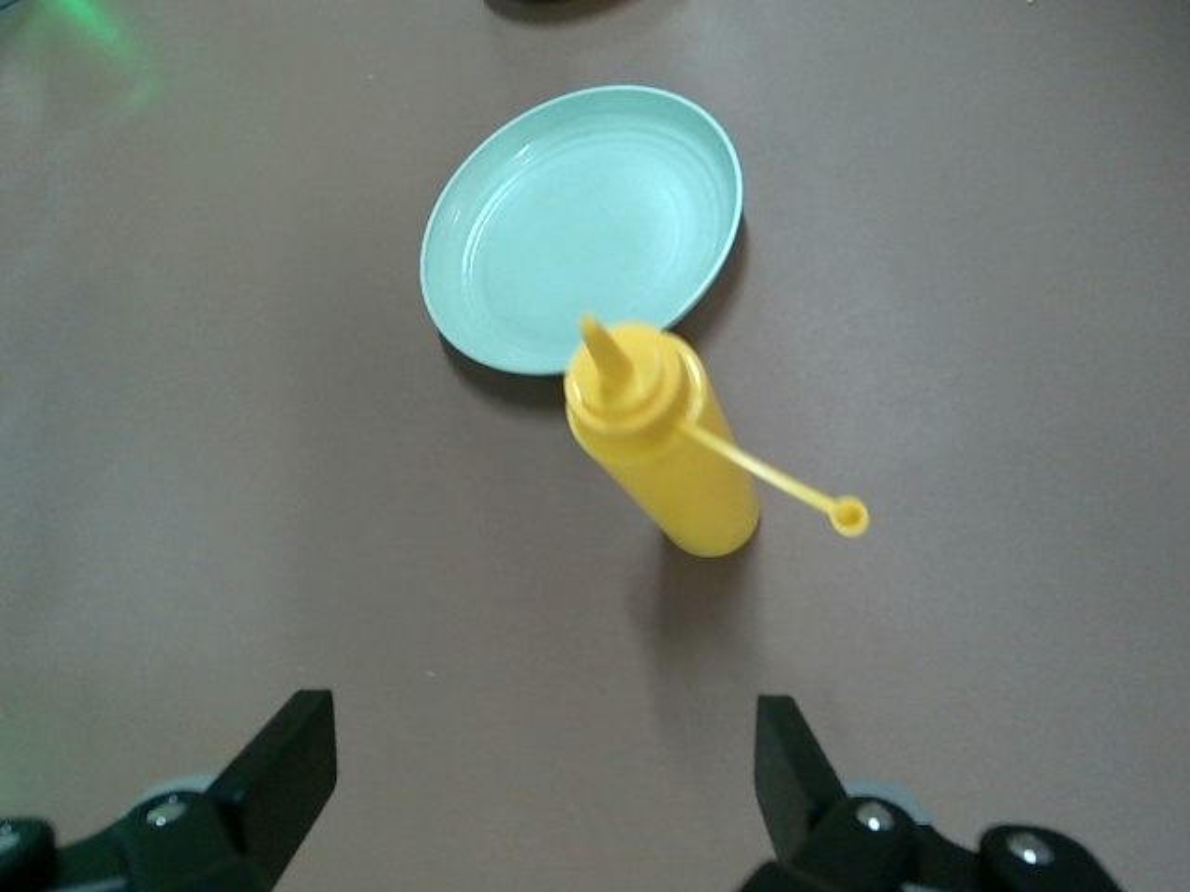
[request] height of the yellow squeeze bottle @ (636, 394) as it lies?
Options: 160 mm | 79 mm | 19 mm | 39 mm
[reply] 160 mm
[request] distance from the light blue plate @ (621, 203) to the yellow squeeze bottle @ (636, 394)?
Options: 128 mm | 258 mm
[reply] 258 mm
